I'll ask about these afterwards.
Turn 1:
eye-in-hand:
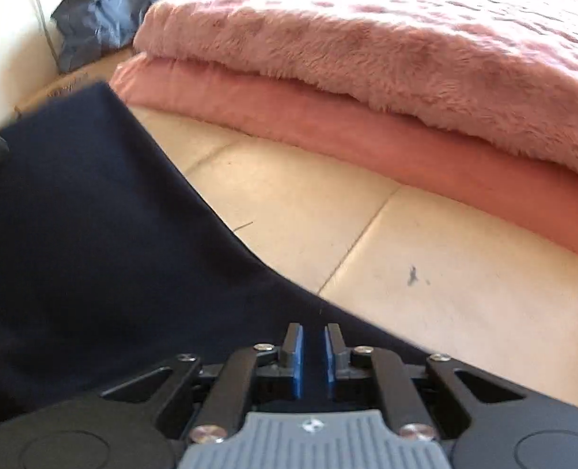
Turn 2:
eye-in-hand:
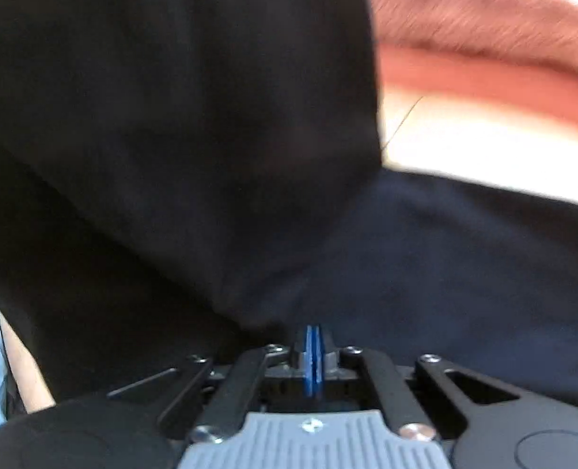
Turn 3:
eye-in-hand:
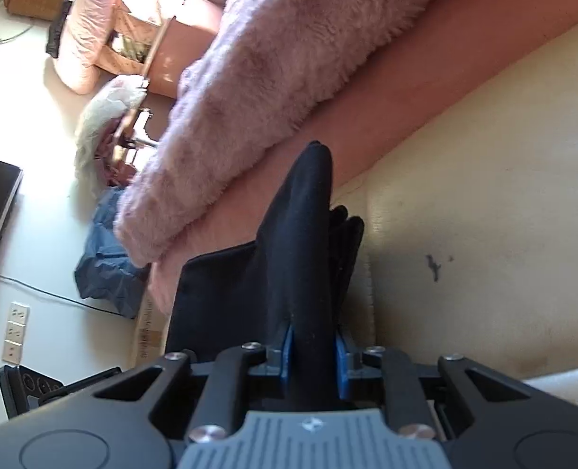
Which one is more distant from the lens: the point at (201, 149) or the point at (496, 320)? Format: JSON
{"answer": "point at (201, 149)"}
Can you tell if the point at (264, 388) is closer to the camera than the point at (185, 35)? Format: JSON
{"answer": true}
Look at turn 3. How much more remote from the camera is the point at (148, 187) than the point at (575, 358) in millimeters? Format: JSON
{"answer_mm": 325}
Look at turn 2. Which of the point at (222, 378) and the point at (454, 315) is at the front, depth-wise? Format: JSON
{"answer": "point at (222, 378)"}
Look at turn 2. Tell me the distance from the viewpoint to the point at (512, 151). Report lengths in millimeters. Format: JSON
{"answer_mm": 214}
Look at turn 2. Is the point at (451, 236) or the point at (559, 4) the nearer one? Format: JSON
{"answer": "point at (451, 236)"}
